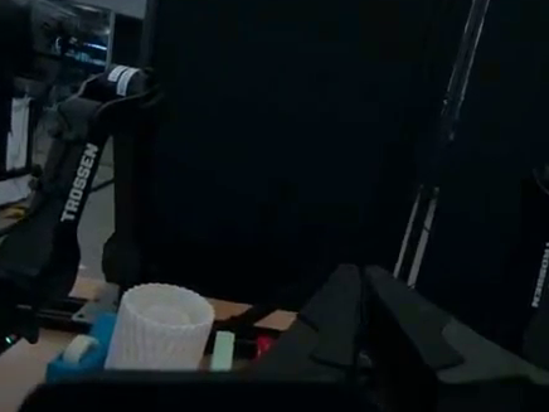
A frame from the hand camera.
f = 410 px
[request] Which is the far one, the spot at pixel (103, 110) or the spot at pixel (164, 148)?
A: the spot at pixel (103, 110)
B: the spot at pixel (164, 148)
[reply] B
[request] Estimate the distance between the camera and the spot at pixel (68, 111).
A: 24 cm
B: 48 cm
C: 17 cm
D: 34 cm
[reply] B
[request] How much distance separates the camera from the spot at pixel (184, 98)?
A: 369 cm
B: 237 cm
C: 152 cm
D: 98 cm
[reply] D
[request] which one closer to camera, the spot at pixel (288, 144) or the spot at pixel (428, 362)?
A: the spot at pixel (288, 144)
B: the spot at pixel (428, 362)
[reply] B
